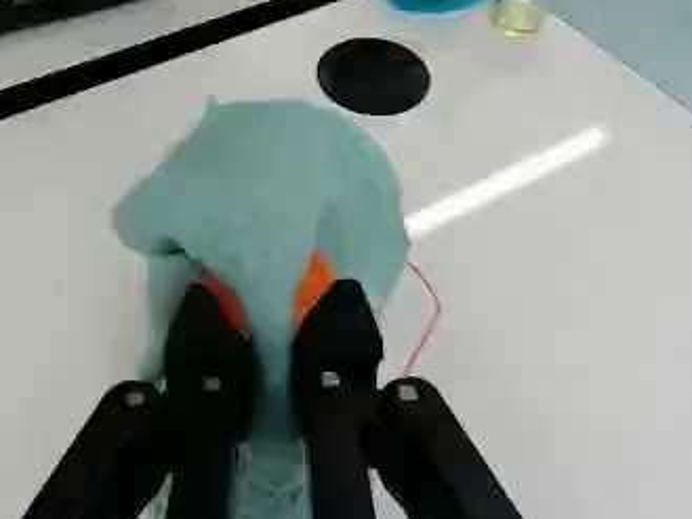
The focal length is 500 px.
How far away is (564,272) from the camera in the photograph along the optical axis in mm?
336

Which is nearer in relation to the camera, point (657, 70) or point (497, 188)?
point (497, 188)

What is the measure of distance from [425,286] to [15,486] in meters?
0.241

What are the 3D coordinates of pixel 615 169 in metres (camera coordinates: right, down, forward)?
(0.188, -0.067, 0.379)

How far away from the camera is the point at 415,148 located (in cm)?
36.9

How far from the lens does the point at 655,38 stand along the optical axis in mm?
1708

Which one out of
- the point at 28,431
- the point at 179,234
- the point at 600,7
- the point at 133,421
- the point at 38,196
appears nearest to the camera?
the point at 133,421

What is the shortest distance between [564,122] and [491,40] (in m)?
0.099

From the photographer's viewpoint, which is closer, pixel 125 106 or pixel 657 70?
pixel 125 106

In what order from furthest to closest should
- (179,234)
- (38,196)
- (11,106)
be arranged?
1. (11,106)
2. (38,196)
3. (179,234)

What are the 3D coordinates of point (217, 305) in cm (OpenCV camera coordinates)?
(-3.5, 1.2, 13.6)

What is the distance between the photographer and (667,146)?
0.395 metres

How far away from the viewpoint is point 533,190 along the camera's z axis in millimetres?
363

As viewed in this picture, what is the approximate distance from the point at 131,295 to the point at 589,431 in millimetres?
259

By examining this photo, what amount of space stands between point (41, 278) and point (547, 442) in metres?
0.295

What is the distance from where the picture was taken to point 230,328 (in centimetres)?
13.2

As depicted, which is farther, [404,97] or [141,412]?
[404,97]

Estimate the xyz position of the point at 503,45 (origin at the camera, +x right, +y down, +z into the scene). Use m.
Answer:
(0.135, -0.185, 0.430)

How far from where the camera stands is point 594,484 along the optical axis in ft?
0.927

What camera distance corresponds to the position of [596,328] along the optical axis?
321 mm

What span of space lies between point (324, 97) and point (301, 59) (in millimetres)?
46

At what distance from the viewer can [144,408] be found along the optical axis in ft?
0.397

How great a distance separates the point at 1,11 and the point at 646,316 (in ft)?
1.671
